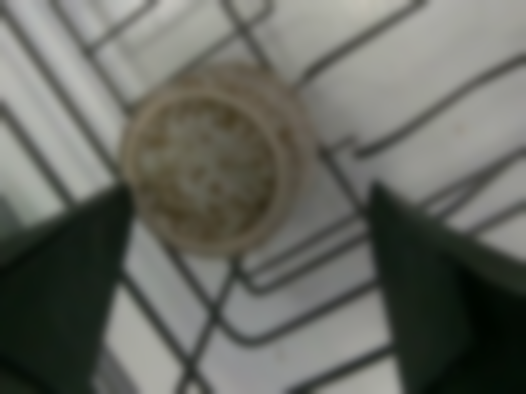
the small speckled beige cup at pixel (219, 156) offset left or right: left by 1 cm
